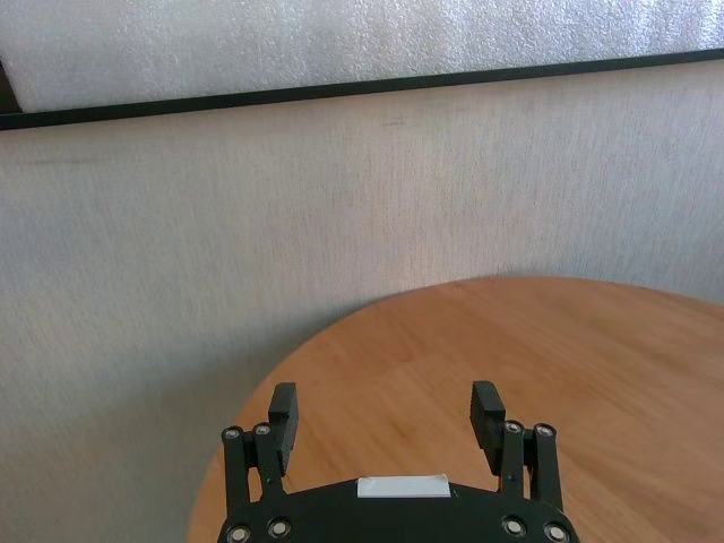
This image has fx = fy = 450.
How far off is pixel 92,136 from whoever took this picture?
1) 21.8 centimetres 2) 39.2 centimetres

2

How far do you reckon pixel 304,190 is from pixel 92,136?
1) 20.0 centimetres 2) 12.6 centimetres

1

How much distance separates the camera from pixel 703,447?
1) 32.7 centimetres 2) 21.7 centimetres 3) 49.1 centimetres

1

